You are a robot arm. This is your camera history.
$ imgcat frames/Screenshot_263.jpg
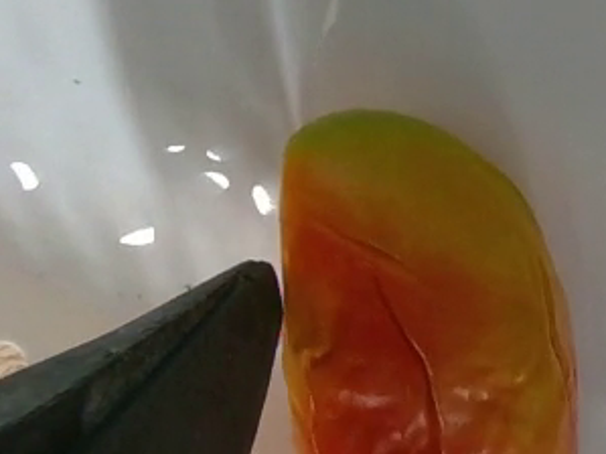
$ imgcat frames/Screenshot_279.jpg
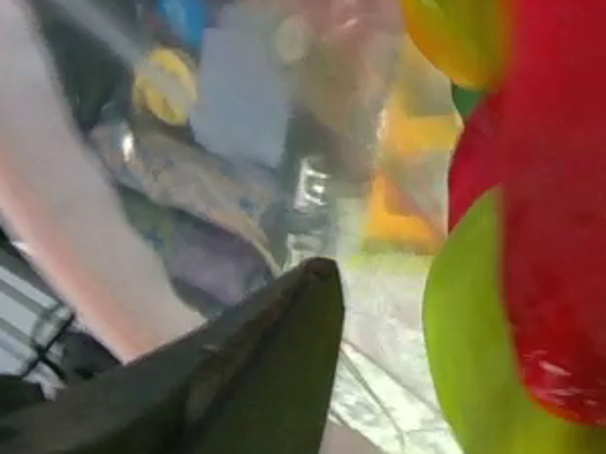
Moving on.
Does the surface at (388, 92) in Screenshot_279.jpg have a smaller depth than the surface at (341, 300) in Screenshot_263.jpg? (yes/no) No
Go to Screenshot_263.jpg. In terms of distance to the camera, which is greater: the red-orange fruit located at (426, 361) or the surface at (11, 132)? The surface at (11, 132)
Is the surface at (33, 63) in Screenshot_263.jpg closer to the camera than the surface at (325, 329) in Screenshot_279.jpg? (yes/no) No
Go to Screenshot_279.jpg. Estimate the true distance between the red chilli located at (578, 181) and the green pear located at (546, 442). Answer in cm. 4.1 centimetres
